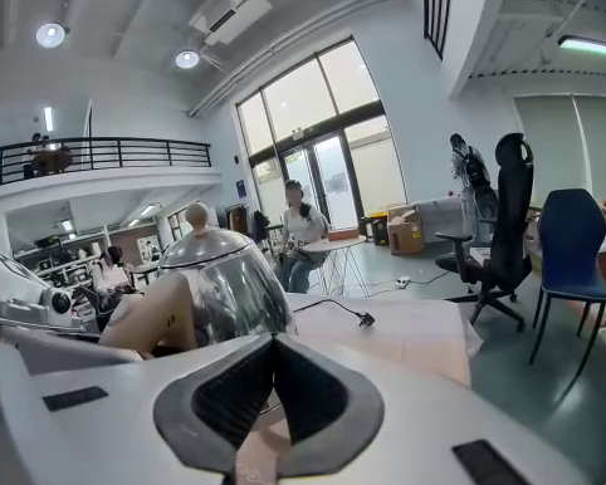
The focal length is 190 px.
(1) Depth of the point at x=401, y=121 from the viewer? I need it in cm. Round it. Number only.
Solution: 299
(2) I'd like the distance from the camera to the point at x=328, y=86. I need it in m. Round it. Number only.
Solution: 3.48
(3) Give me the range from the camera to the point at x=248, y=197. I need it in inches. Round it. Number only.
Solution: 186
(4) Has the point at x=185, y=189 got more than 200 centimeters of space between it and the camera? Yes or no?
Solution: Yes
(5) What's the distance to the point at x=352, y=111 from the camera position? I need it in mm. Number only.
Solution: 3444
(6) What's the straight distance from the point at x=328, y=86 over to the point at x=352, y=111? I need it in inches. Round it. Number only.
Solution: 33
